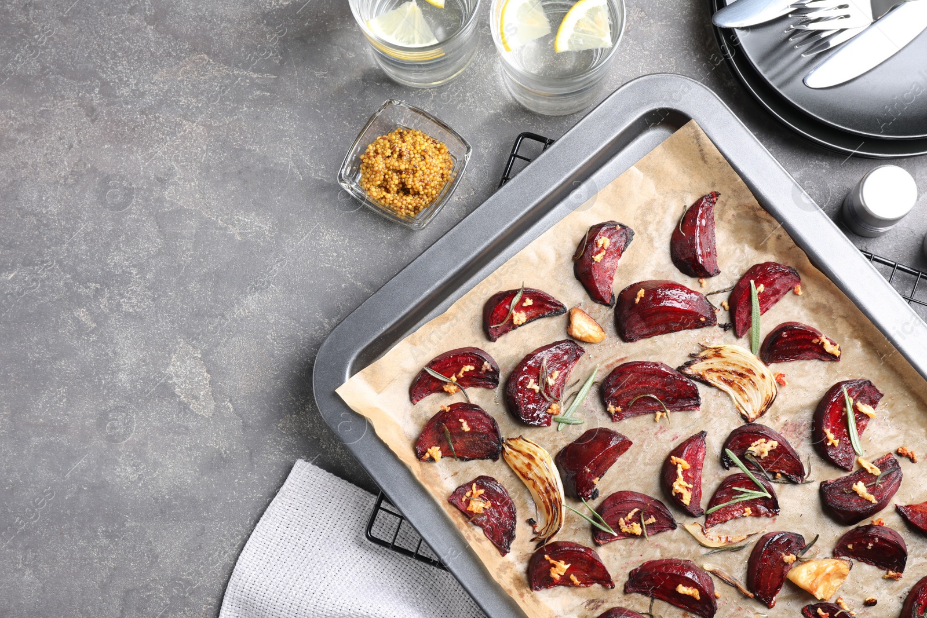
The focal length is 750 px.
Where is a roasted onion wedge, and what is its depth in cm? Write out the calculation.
Location: (537, 482)
Edges: (519, 435), (558, 531)
Size in pixels = √((558 - 519)² + (531 - 435)²) = 104 px
Actual size ≈ 6.7 cm
Distance from the camera = focal length × actual size / size in pixels = 750 × 6.7 / 104 = 48.3 cm
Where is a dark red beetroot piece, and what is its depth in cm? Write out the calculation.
Location: (660, 310)
Edges: (615, 312), (711, 307)
Size in pixels = √((711 - 615)² + (312 - 307)²) = 96 px
Actual size ≈ 6.3 cm
Distance from the camera = focal length × actual size / size in pixels = 750 × 6.3 / 96 = 49.2 cm
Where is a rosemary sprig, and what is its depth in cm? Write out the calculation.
Location: (852, 423)
Edges: (843, 386), (860, 456)
Size in pixels = √((860 - 843)² + (456 - 386)²) = 72 px
Actual size ≈ 4.5 cm
Distance from the camera = focal length × actual size / size in pixels = 750 × 4.5 / 72 = 46.9 cm
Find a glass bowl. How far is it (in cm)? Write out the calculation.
Location: (405, 121)
Edges: (338, 179), (466, 140)
Size in pixels = √((466 - 338)² + (179 - 140)²) = 134 px
Actual size ≈ 9.7 cm
Distance from the camera = focal length × actual size / size in pixels = 750 × 9.7 / 134 = 54.3 cm
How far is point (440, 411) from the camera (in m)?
0.495
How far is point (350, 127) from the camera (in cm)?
57.0
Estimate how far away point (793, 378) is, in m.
0.497
